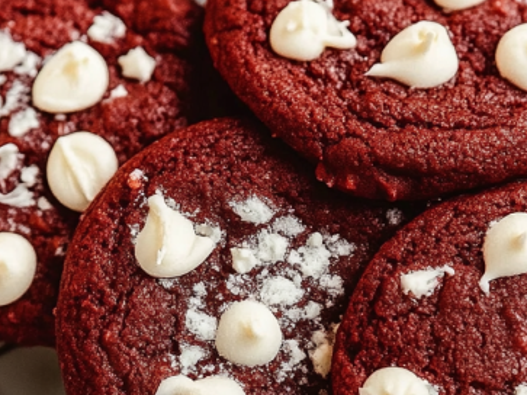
Can u tell how long the white chocolate chip @ (418,57) is
A rough figure will do. Spell it out.

sixteen millimetres

is the white chocolate chip @ (418,57) over 30 millimetres wide

no

